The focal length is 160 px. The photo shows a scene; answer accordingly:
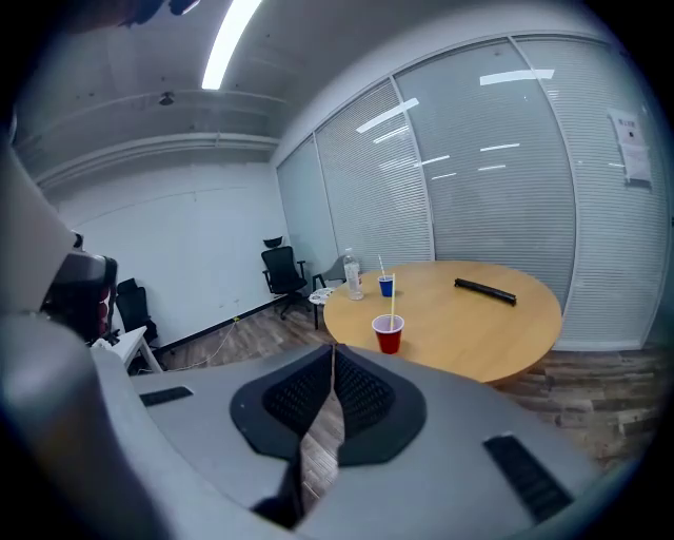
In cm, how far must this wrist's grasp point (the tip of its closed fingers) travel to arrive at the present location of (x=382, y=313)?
48.2

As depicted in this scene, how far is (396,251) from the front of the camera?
4.657 ft

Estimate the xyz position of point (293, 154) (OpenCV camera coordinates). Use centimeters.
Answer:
(-66.2, -172.7, 207.7)

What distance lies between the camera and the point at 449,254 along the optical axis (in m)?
1.086

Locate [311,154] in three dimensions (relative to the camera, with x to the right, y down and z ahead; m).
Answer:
(-0.337, -1.496, 1.825)

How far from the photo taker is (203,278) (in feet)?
6.689

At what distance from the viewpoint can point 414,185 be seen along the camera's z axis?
44.10 inches

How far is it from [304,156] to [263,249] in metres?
1.651

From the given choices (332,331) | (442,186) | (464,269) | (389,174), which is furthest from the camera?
(389,174)

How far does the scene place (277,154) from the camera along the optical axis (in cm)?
233.3

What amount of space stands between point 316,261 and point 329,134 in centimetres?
169.1

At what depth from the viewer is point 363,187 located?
1456mm

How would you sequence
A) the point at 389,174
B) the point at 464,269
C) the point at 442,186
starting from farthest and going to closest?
the point at 389,174 > the point at 442,186 > the point at 464,269

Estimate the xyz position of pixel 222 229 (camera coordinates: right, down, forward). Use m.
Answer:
(-1.823, -0.613, 2.185)

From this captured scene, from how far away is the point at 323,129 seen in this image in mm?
1548

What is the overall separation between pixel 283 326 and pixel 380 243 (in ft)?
5.359

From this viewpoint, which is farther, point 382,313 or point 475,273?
point 475,273

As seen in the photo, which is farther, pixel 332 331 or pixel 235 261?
pixel 235 261

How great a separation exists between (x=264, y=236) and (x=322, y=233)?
4.004ft

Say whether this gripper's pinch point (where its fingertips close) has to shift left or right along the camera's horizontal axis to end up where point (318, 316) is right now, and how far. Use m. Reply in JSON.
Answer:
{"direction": "left", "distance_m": 0.242}

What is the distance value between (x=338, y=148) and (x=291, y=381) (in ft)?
6.513

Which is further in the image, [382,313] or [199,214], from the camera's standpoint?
[199,214]

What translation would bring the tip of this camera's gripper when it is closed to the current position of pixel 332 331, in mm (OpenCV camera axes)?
(-7, 156, 390)

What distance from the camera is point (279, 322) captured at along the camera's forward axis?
216.3cm

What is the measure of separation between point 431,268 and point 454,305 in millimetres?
485

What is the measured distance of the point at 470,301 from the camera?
470mm

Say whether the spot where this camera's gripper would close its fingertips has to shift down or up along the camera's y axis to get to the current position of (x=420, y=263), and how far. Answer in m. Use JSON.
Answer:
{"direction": "up", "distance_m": 0.086}
